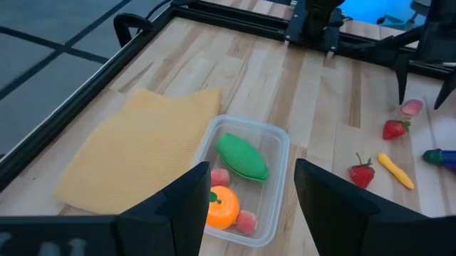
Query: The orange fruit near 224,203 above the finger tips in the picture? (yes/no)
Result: no
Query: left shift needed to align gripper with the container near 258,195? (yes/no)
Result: no
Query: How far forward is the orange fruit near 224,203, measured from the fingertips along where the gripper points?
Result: approximately 13.9 centimeters
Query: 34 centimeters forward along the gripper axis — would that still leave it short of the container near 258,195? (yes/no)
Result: no
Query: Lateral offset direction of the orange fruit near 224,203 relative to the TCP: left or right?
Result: left
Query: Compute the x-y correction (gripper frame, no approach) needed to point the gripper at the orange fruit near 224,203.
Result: left 1.8 centimeters, down 12.6 centimeters
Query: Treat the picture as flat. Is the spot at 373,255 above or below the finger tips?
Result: below
